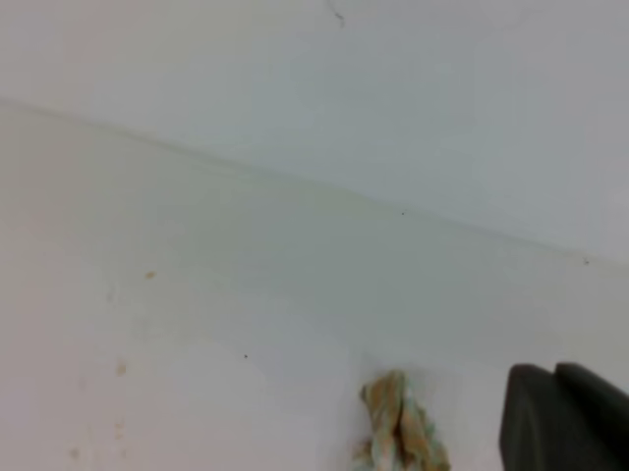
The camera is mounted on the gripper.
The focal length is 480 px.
Input: Roughly how far is pixel column 83, row 402 from pixel column 143, row 401 in the actual scene?
(A) 5.0 centimetres (B) 9.4 centimetres (C) 17.8 centimetres (D) 33.6 centimetres
Output: A
Input: Can you tell how far pixel column 76, row 392 is from the camera?
(A) 41.3 centimetres (B) 403.5 centimetres (C) 88.3 centimetres (D) 188.8 centimetres
Output: A
Input: Camera-to-pixel column 360, row 438 range?
(A) 24.0 centimetres (B) 40.2 centimetres (C) 112.2 centimetres (D) 67.1 centimetres
Output: B
Input: Range to pixel column 173, row 406?
(A) 62.6 centimetres (B) 41.1 centimetres (C) 17.7 centimetres (D) 27.0 centimetres
Output: B
Input: how far away is pixel column 158, row 450 from the camera in this shot
(A) 21.1 centimetres (B) 70.7 centimetres (C) 11.5 centimetres (D) 38.6 centimetres
Output: D
Input: Would you say pixel column 143, row 401 sits under 20 centimetres away from the camera?
(A) Yes (B) No
Output: B
Input: Find the distance between pixel column 190, row 453 and the camera.
(A) 26.2 centimetres (B) 17.8 centimetres (C) 56.7 centimetres (D) 38.6 centimetres
Output: D
Input: How far does pixel column 83, row 402 lie from the point of view of this shot?
(A) 40.8 centimetres (B) 23.2 centimetres
Output: A
